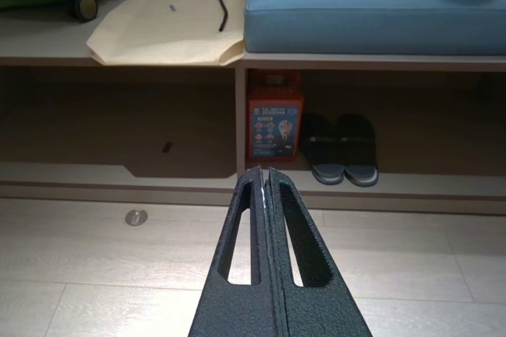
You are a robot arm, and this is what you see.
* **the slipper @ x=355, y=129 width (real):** 100 millimetres
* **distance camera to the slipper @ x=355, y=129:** 1004 millimetres
